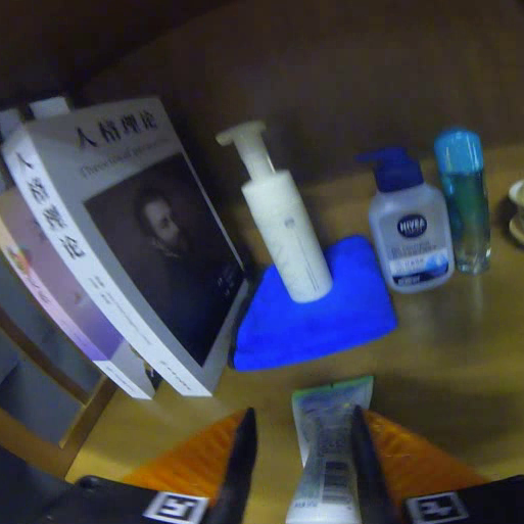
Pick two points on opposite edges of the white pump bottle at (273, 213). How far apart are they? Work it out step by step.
True size ≈ 4.3 cm
Endpoints: (254, 222), (303, 200)
Apparent size = √((303 − 254)² + (222 − 200)²) = 54 px
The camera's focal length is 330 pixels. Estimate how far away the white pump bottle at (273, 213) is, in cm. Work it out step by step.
Distance from the camera = focal length × true size / apparent size = 330 × 4.3 / 54 = 26.3 cm
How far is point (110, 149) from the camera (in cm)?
18.8
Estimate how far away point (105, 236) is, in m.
0.180
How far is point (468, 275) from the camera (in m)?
0.274
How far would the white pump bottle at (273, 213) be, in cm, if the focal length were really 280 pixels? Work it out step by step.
Distance from the camera = focal length × true size / apparent size = 280 × 4.3 / 54 = 22.3 cm
